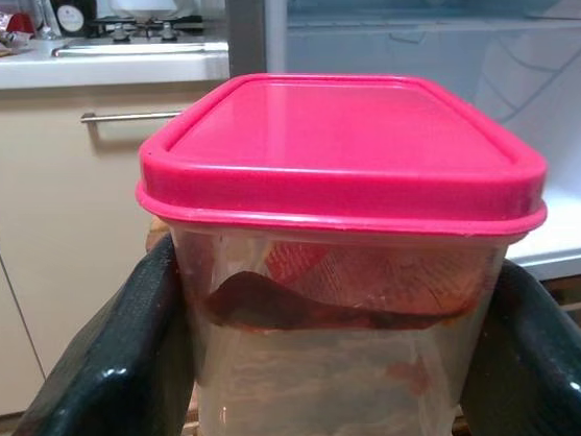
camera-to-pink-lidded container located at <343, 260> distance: 6 centimeters.
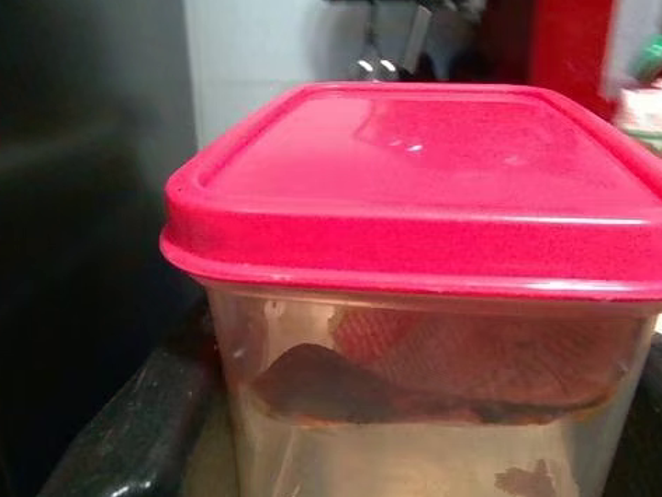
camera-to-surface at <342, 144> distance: 9 centimeters.
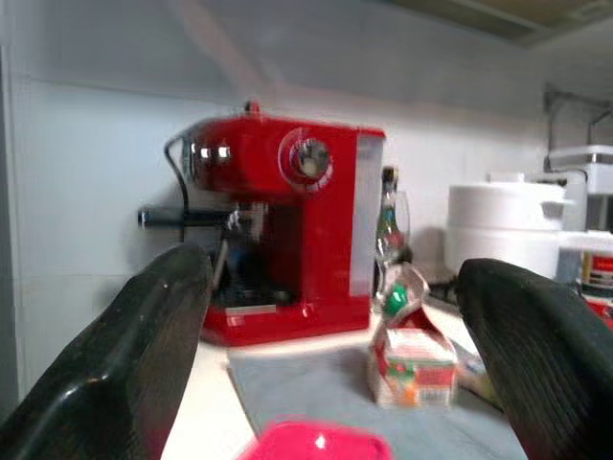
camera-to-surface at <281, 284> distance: 54 centimeters.
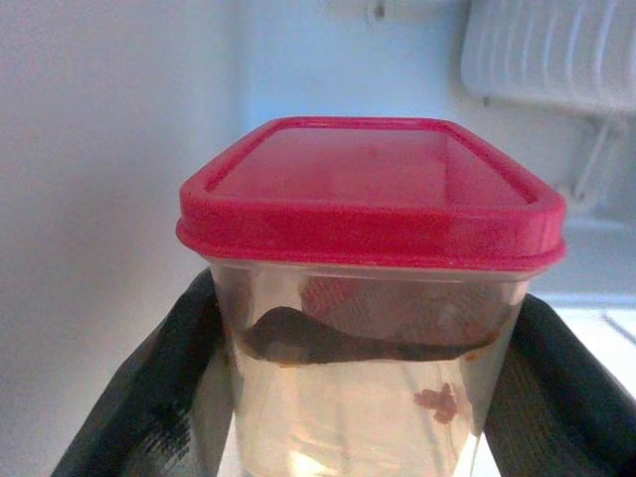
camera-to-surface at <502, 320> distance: 7 centimeters.
